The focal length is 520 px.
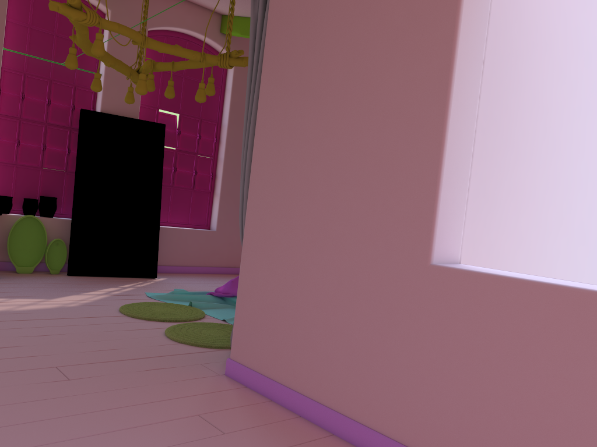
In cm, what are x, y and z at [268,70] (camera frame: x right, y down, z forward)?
(-19, -100, 324)

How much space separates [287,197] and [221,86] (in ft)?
19.8

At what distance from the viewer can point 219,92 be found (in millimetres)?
8509

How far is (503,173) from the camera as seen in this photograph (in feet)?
9.06

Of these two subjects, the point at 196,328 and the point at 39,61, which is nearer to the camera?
the point at 196,328

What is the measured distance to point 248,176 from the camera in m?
3.38

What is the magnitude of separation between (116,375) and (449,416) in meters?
1.96

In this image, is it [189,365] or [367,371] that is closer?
[367,371]

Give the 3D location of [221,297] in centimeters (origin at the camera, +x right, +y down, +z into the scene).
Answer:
(-88, 77, 586)

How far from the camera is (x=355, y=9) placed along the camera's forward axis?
107 inches

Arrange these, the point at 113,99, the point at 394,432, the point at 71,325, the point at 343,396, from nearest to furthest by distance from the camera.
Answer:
the point at 394,432 → the point at 343,396 → the point at 71,325 → the point at 113,99

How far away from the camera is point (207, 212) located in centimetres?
856

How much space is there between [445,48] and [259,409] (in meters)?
2.05

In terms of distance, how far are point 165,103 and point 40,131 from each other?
1.87 metres

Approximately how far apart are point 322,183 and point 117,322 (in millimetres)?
2574

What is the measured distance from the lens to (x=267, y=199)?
124 inches

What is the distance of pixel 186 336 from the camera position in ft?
13.4

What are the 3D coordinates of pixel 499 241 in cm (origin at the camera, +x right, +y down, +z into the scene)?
(109, 7, 280)

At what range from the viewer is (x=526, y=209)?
2.97 metres

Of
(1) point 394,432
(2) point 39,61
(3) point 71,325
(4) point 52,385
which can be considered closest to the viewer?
(1) point 394,432

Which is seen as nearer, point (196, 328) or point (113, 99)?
point (196, 328)

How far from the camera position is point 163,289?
639 cm

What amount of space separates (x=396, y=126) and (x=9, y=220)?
572cm
